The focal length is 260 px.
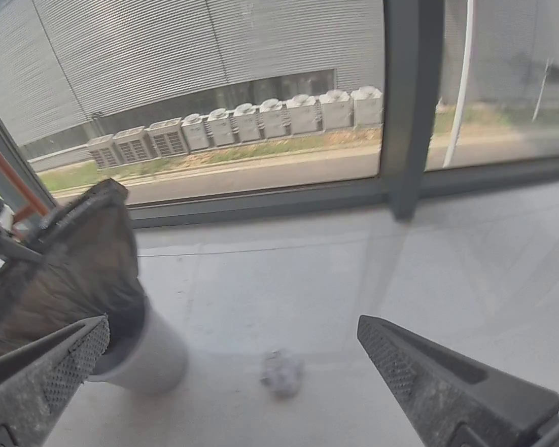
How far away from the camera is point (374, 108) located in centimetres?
74.5

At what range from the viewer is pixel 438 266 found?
71.2 centimetres

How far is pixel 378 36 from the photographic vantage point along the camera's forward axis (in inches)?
23.11

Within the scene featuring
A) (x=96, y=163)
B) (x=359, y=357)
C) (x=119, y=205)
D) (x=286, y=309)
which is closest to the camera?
(x=119, y=205)

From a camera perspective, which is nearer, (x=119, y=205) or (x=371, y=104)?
(x=119, y=205)

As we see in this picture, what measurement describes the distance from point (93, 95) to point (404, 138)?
94.3cm

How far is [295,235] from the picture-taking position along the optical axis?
85.8 cm

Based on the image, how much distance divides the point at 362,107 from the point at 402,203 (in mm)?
312

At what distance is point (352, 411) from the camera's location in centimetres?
50.5

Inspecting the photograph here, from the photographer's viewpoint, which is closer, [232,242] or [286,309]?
[286,309]

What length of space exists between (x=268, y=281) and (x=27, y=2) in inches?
44.36

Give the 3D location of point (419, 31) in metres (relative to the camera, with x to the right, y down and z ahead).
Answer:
(0.313, -0.387, 0.445)

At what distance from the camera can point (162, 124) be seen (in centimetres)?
74.7

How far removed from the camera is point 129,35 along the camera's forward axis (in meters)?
0.531

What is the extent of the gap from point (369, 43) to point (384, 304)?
26.71 inches

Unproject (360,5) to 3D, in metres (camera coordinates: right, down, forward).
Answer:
(0.227, -0.533, 0.529)

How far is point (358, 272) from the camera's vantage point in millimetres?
739

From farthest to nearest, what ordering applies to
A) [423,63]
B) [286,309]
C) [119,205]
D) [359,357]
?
[286,309] > [359,357] > [423,63] > [119,205]

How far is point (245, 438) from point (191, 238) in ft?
2.086

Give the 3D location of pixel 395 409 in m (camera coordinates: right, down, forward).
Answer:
(0.259, 0.398, 0.494)

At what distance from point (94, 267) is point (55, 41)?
731 mm

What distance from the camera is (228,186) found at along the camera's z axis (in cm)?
95.1

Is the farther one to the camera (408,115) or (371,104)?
(371,104)
